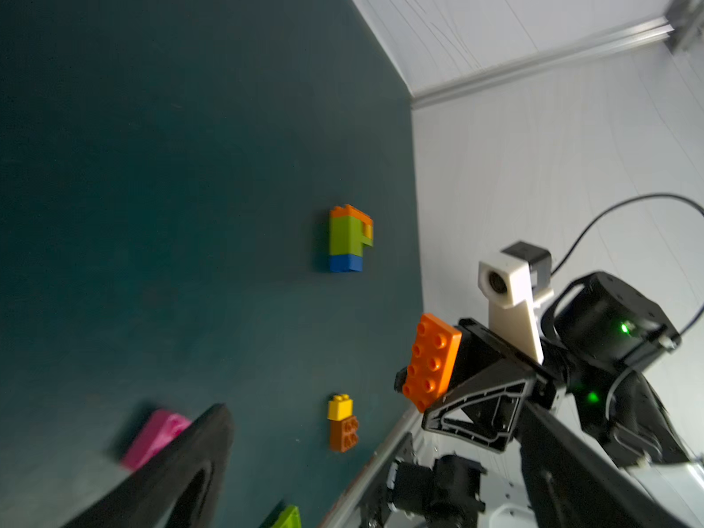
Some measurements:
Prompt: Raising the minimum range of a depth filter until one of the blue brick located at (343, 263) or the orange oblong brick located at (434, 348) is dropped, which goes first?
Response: the orange oblong brick

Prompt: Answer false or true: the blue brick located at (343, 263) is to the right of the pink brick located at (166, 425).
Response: true

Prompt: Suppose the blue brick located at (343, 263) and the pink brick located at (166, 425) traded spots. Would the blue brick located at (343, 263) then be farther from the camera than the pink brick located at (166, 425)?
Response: no

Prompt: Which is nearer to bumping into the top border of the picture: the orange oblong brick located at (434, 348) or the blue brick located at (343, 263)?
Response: the blue brick

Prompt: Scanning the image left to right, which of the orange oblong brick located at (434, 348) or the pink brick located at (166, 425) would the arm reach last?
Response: the orange oblong brick

